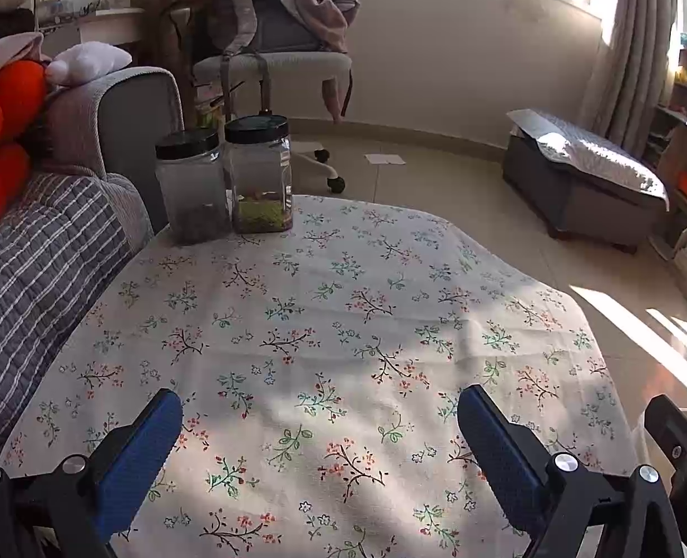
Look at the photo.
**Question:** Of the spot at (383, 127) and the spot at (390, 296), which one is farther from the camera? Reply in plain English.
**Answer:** Of the spot at (390, 296) and the spot at (383, 127), the one with the larger depth is the spot at (383, 127).

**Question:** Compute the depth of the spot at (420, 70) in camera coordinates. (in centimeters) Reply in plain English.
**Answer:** The depth of the spot at (420, 70) is 148.7 cm.

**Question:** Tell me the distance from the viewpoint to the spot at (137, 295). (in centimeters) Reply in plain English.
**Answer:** In camera coordinates, the spot at (137, 295) has a depth of 38.0 cm.

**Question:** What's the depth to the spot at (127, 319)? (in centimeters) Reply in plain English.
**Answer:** Along the camera's viewing axis, the spot at (127, 319) is 34.8 cm out.

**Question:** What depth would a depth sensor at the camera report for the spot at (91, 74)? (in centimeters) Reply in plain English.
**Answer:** The spot at (91, 74) has a depth from the camera of 33.6 cm.

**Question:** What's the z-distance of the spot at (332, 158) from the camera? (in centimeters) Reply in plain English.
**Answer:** The spot at (332, 158) sits 148.1 cm from the camera.

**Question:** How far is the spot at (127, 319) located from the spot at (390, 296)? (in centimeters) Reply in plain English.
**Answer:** The spot at (127, 319) and the spot at (390, 296) are 31.9 cm apart.

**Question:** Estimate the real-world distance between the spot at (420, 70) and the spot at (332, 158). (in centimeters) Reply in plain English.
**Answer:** The distance from the spot at (420, 70) to the spot at (332, 158) is 68.8 cm.

